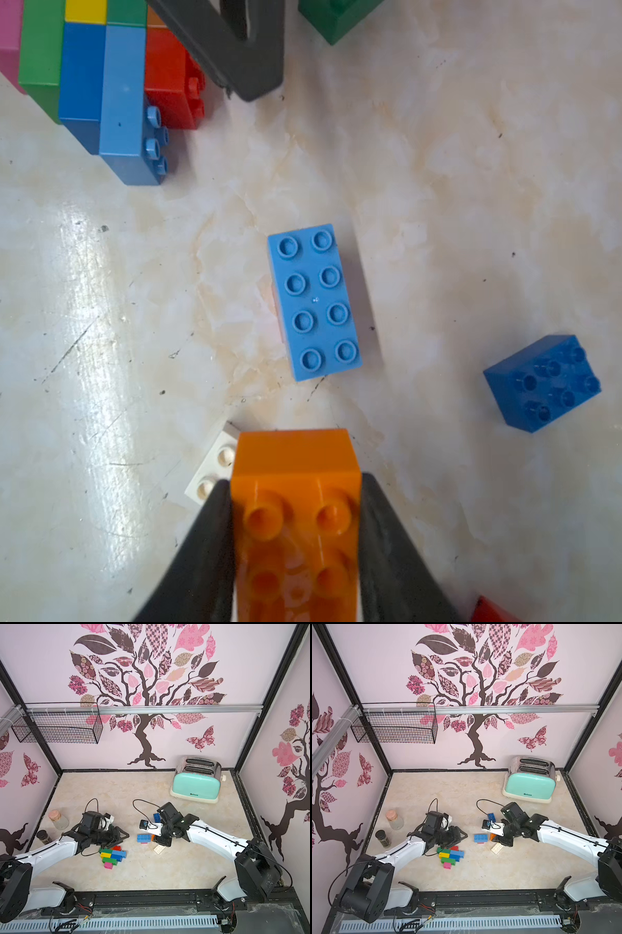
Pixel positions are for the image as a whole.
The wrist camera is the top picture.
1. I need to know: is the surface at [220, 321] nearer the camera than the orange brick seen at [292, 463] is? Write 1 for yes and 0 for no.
0
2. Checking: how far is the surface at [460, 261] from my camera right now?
That's 21.7 cm.
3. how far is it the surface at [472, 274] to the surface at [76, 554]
That's roughly 25.5 cm.
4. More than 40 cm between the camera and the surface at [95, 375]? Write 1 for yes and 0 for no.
0
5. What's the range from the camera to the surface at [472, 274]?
About 21.7 cm.
